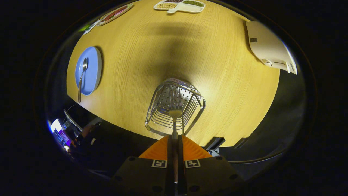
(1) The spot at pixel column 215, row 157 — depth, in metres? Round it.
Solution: ~0.06 metres
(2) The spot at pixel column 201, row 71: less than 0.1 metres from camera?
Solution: no
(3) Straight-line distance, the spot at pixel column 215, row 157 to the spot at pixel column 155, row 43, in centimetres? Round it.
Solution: ~26 centimetres
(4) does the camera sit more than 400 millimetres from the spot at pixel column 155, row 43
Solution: no
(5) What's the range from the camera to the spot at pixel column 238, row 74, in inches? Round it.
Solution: ~7 inches
